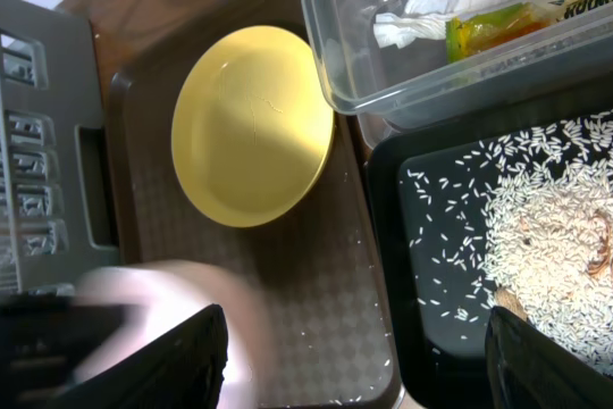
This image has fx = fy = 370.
Taking the brown tray at (305,256) as the fixed target, in which direction, right or left, must the black tray at (450,384) travel within the frame?
a: left
b: right
a
Horizontally in the photo, is the path from the black tray at (450,384) to the yellow plate at (253,114) to the right or to the left?
a: left
b: right
a
